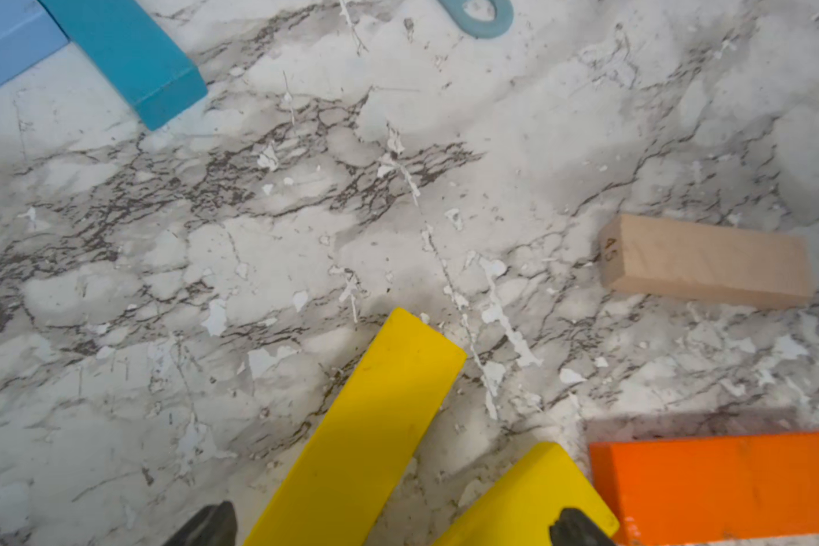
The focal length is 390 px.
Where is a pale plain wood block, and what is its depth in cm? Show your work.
Pixel: (661, 255)
Endpoints: (600, 250), (811, 274)
Span in the image = √((811 - 600)² + (274 - 250)²) = 212 px
True span ≈ 8.1 cm
Distance = focal length · true span / span in the image = 390 · 8.1 / 212 = 14.9 cm
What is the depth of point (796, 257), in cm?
15.5
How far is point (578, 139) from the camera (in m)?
0.180
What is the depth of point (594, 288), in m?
0.160
